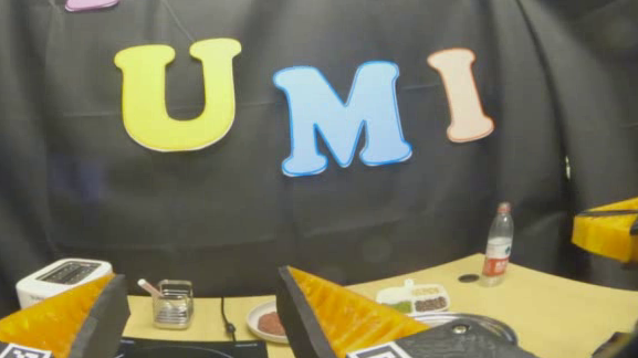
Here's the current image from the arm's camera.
Give an estimate of the distance between the surface at x=58, y=76 and the surface at x=174, y=148.
Answer:
Close to 43.3 centimetres.
I need to know which is nearer the camera, the surface at x=389, y=170 or the surface at x=246, y=356.
Answer:
the surface at x=246, y=356
What depth does the camera see the surface at x=174, y=148 at?
Answer:
Close to 86.8 centimetres.
For this image, determine the depth of the surface at x=276, y=107.
Answer:
Roughly 93.8 centimetres.
camera to the surface at x=90, y=154 distance pls
Answer:
Roughly 80.5 centimetres.
